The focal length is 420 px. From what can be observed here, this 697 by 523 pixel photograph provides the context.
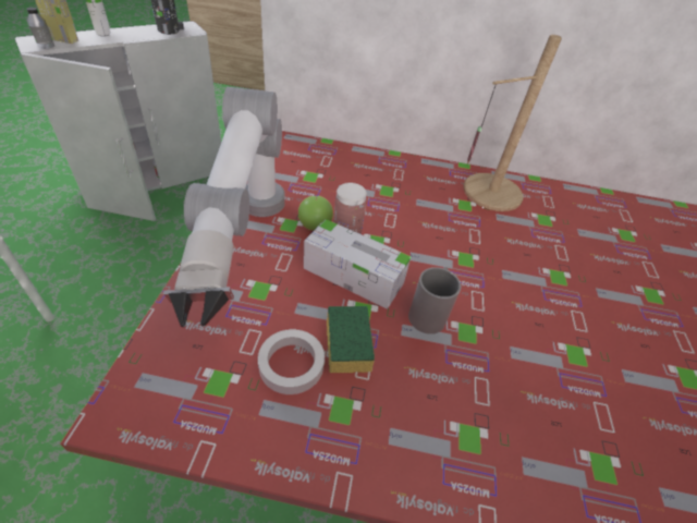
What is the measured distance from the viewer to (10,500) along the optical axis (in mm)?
1099

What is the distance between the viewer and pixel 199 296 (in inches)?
22.89

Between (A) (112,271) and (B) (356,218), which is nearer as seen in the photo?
(B) (356,218)

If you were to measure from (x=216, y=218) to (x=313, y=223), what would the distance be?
0.927 feet

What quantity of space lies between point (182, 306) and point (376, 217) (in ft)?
1.747

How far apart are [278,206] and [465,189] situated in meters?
0.478

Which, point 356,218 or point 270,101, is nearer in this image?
point 270,101

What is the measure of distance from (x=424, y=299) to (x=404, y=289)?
0.404 feet

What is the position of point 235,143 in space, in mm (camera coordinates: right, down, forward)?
(-188, -197, 704)

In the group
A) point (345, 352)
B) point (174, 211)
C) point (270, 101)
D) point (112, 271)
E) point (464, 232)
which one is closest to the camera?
point (345, 352)

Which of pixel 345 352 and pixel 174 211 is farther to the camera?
pixel 174 211

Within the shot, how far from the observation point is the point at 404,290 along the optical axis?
0.829m

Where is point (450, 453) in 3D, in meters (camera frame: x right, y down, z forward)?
(0.148, 0.279, 0.614)

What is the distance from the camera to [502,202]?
3.434 ft

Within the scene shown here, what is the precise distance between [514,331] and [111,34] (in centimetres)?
181.2

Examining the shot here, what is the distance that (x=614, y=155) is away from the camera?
109.5 centimetres

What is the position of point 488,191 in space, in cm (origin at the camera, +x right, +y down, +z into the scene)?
(35.6, -17.9, 107.5)

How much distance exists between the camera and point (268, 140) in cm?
82.1

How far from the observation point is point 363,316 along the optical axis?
0.723 m

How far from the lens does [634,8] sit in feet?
2.875

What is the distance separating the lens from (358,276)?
775mm

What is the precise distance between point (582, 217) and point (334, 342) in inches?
29.64

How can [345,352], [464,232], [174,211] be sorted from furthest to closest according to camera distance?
1. [174,211]
2. [464,232]
3. [345,352]
